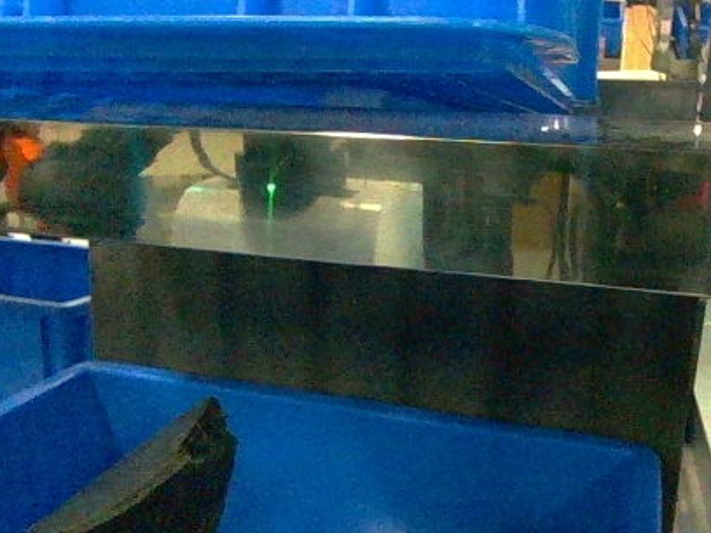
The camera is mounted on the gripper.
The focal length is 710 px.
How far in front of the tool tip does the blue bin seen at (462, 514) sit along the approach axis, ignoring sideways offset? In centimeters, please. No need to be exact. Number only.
27
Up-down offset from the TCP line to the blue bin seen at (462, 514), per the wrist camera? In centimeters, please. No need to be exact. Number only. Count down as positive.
33
